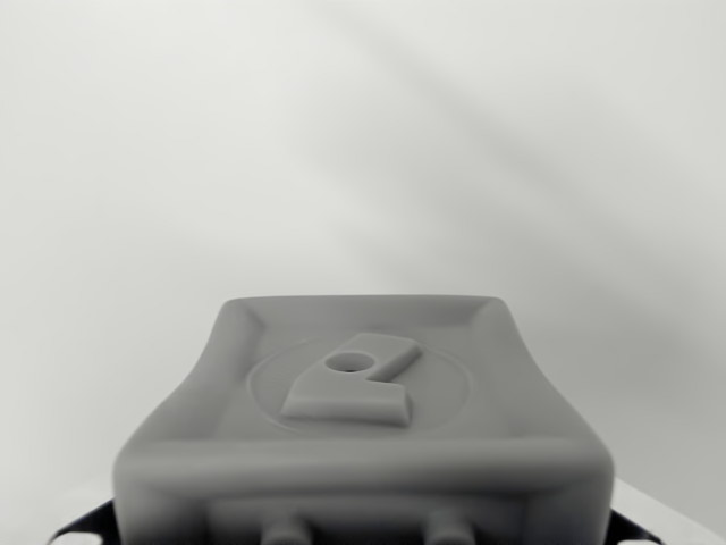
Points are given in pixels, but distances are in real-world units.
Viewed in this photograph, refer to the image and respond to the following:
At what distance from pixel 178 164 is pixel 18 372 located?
116 mm

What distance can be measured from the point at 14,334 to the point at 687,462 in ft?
0.972

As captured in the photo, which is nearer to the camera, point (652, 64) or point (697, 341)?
point (652, 64)

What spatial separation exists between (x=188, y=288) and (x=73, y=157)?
2.59 inches

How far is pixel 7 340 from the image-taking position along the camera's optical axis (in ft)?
0.794

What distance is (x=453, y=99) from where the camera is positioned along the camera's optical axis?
0.215 m

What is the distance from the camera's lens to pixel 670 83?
0.213 m

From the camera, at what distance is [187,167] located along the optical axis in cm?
22.2

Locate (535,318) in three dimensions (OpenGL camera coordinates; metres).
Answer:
(0.068, -0.018, -0.239)

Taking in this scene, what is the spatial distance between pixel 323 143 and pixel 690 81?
13.7cm

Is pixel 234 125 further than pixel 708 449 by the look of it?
No

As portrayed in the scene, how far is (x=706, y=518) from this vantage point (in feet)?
0.870

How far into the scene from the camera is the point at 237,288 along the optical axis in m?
0.236

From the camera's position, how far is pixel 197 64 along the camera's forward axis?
0.211m

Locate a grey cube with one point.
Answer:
(363,420)

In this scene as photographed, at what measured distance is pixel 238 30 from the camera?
0.208 m

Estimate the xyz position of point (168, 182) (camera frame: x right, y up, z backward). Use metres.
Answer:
(-0.079, 0.036, -0.224)

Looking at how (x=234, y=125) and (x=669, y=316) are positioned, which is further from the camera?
(x=669, y=316)
